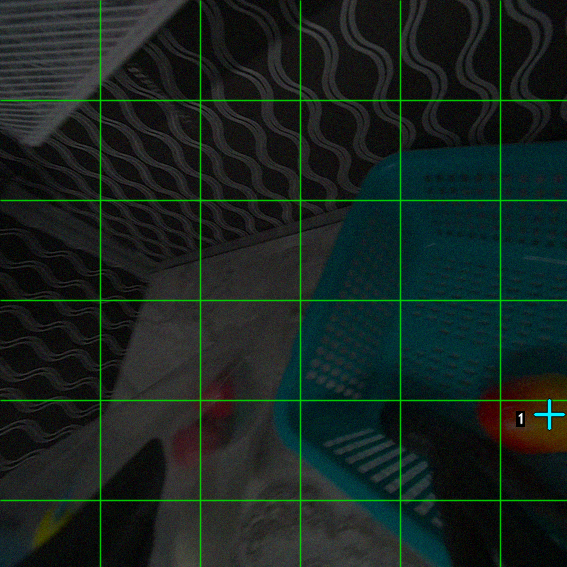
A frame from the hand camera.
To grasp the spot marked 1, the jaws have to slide right.
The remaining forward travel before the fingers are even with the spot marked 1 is 8.8 cm.
